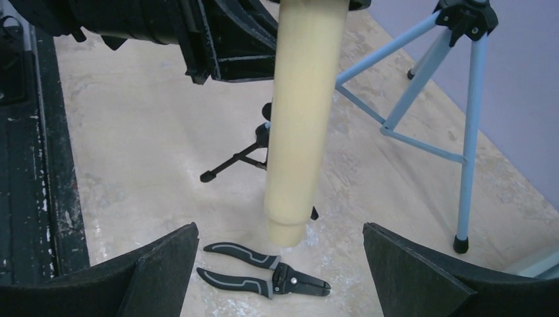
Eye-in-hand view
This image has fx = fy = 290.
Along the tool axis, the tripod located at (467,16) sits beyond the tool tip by 0.228 m.
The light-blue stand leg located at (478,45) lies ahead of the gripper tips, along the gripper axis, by 0.221 m.
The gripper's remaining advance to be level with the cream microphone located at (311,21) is 0.055 m.
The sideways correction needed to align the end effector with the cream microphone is 0.015 m to the right.
